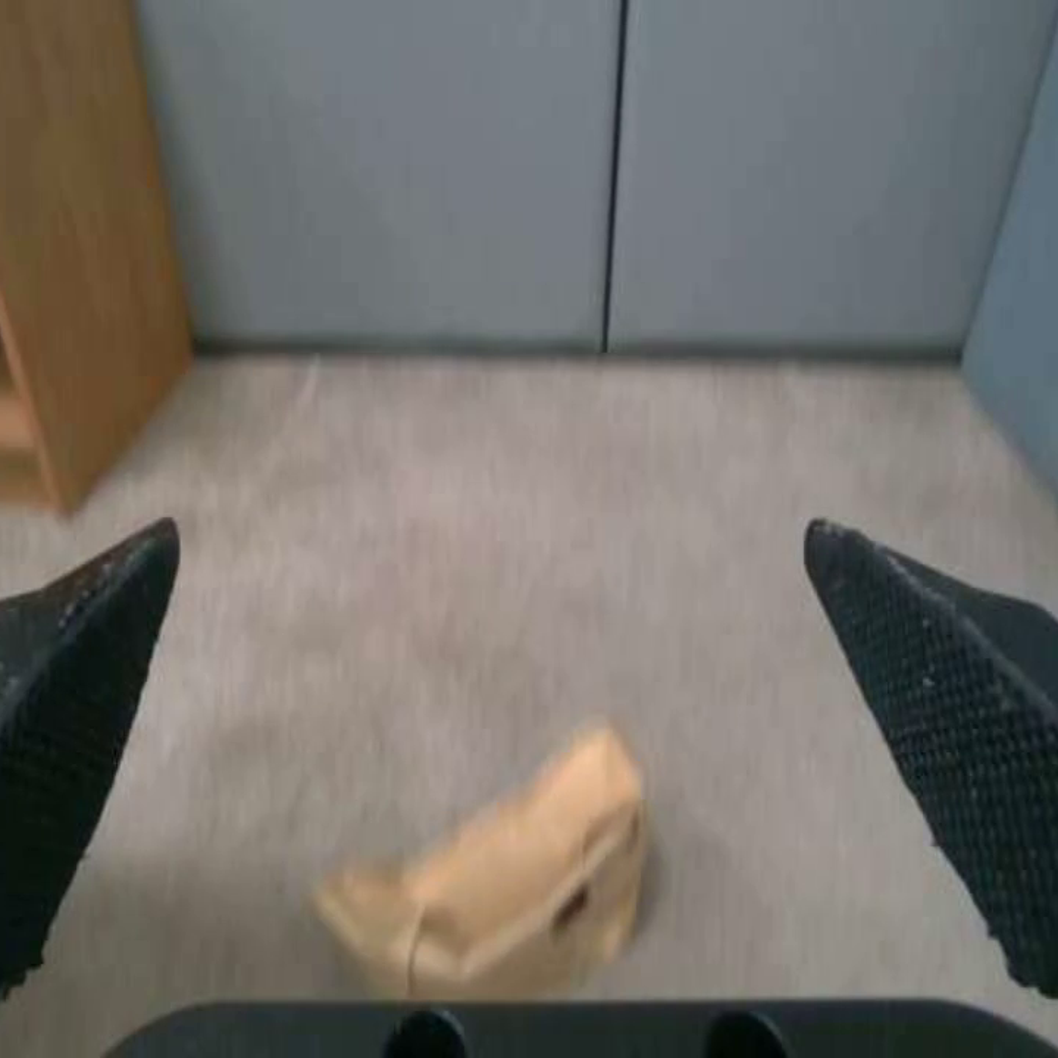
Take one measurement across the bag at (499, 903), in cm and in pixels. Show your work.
Actual span ≈ 15.1 cm
Edge pixels: (366, 979), (647, 820)
Apparent span = sqrt((647 - 366)^2 + (979 - 820)^2) = 323 px
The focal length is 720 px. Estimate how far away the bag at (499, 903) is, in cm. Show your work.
Depth = focal length * actual span / apparent span = 720 * 15.1 / 323 = 33.7 cm
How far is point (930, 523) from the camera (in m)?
0.59
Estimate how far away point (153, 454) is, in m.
0.76
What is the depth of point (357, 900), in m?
0.38
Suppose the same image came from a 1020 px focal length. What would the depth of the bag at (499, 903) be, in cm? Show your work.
Depth = focal length * actual span / apparent span = 1020 * 15.1 / 323 = 47.7 cm
